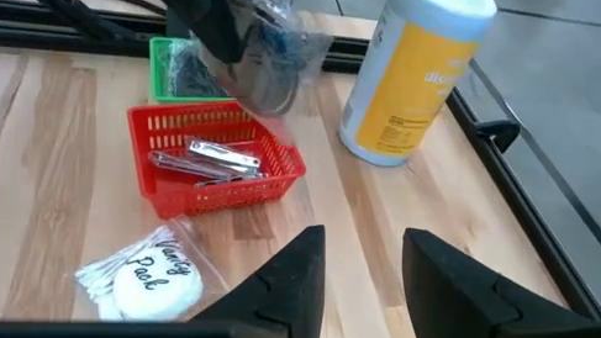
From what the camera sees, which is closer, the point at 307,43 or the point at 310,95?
the point at 307,43

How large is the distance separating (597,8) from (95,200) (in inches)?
209.56

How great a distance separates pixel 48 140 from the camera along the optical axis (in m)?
0.43

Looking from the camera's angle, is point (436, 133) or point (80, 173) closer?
point (80, 173)

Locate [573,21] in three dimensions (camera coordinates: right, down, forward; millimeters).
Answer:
(2640, -1428, 3688)

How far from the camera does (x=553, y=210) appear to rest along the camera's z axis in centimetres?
188.2

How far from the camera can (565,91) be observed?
2.73 m

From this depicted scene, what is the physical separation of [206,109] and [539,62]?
3266 millimetres

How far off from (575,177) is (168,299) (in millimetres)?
2398

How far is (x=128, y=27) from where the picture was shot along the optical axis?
1.885 feet

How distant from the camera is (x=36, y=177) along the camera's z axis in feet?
1.31

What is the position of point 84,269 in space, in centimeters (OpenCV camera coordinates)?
(-17.7, 8.3, 33.8)

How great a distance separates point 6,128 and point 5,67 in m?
0.10

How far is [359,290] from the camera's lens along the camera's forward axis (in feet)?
1.27

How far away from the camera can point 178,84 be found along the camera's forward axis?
463mm

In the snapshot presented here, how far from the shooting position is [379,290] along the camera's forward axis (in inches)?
15.46

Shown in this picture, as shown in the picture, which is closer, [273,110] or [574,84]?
[273,110]

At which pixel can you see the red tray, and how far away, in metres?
(212, 160), 0.441 metres
